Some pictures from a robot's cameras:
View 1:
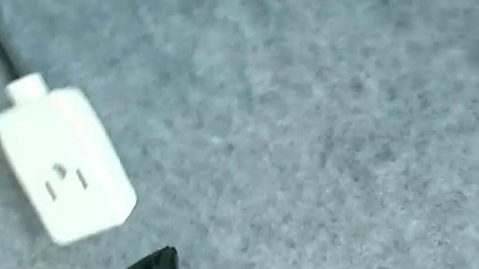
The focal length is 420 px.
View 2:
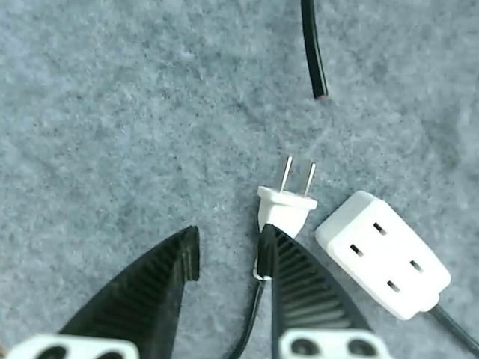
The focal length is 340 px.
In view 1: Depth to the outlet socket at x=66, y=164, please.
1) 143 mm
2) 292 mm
1
